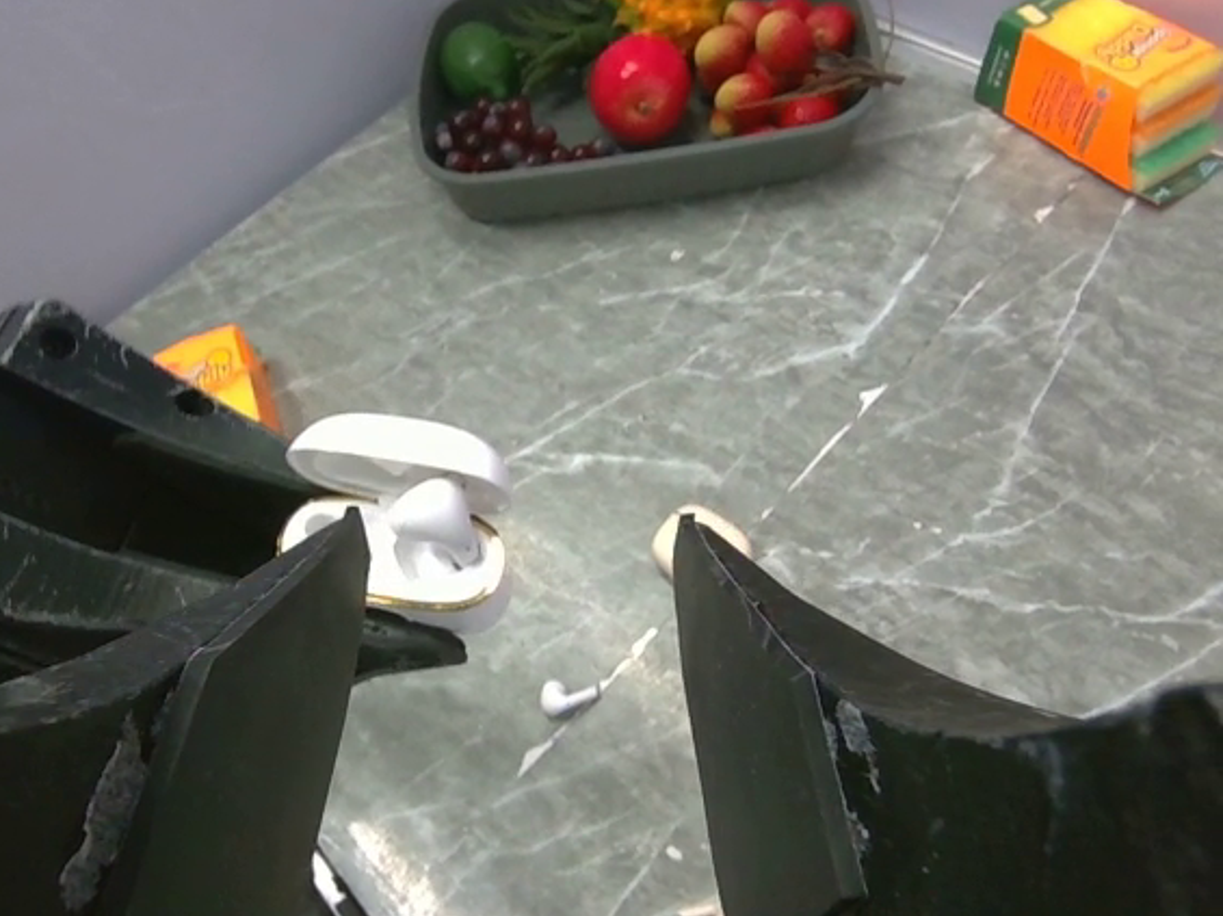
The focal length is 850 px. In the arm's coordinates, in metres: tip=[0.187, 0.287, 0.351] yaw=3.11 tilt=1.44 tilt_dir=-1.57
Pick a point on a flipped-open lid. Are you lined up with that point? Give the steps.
Flipped-open lid: at (360, 455)
Spot straight below the gripper: (674, 821)
Offset right in the image ~ -0.041 m
Offset up in the image ~ 0.034 m
Image right, in the arm's axes = (cos(yaw), sin(yaw)) = (cos(3.11), sin(3.11)) = (-1.000, 0.032)
Image up, in the arm's axes = (-sin(yaw), cos(yaw)) = (-0.032, -1.000)
Move = offset right * image right + offset up * image up = -0.041 * (-1.000, 0.032) + 0.034 * (-0.032, -1.000) = (0.040, -0.035) m
New position = tip + move = (0.187, 0.287) + (0.040, -0.035) = (0.227, 0.252) m
Length of the move = sqrt(0.040**2 + (-0.035)**2) = 0.053 m
Lined up (within 0.02 m)? 0.053 >= 0.02, so no
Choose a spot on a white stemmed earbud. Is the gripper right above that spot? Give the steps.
White stemmed earbud: at (557, 700)
Spot straight below the gripper: (674, 821)
Offset right in the image ~ -0.058 m
Offset up in the image ~ 0.061 m
Image right, in the arm's axes = (cos(yaw), sin(yaw)) = (cos(3.11), sin(3.11)) = (-1.000, 0.032)
Image up, in the arm's axes = (-sin(yaw), cos(yaw)) = (-0.032, -1.000)
Move = offset right * image right + offset up * image up = -0.058 * (-1.000, 0.032) + 0.061 * (-0.032, -1.000) = (0.056, -0.063) m
New position = tip + move = (0.187, 0.287) + (0.056, -0.063) = (0.243, 0.224) m
Length of the move = sqrt(0.056**2 + (-0.063)**2) = 0.084 m
Lined up (within 0.02 m)? 0.084 >= 0.02, so no
